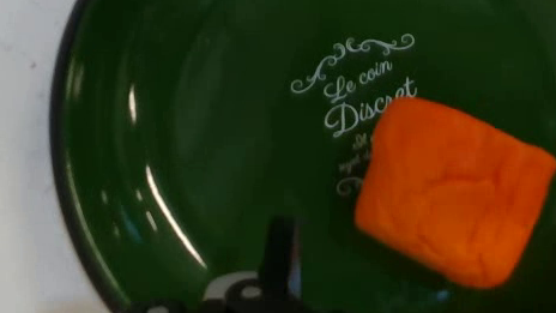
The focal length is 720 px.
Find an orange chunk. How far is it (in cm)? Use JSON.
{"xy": [454, 193], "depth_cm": 22.4}
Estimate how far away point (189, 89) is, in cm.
28.5
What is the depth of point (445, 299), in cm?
26.3
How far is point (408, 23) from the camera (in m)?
0.296
